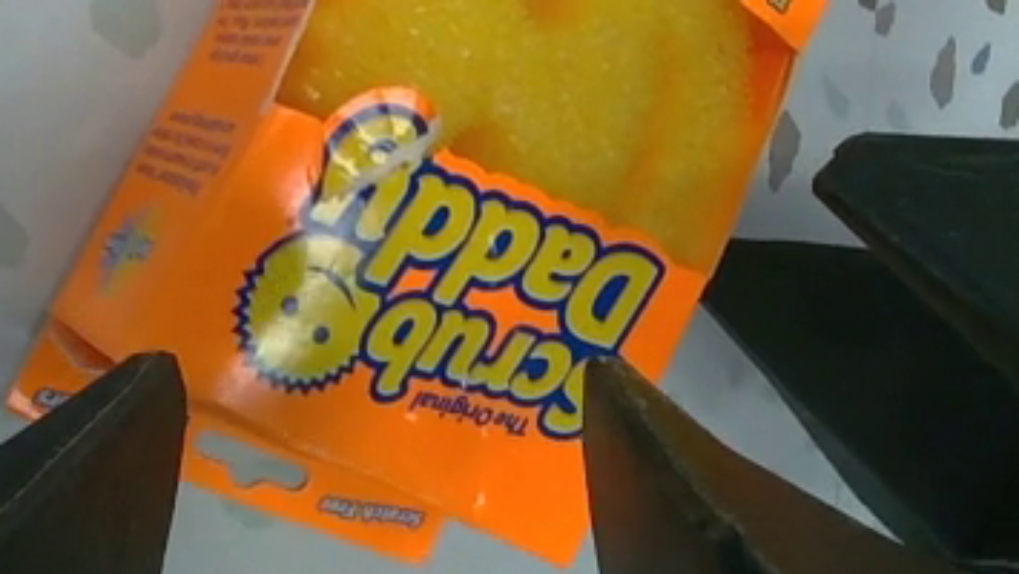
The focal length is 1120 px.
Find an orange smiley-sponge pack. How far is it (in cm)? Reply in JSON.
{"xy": [443, 162], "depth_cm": 18.8}
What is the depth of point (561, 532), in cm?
21.4
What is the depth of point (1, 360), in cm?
19.4
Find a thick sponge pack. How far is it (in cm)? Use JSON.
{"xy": [584, 61], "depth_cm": 20.3}
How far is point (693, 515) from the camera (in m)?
0.092
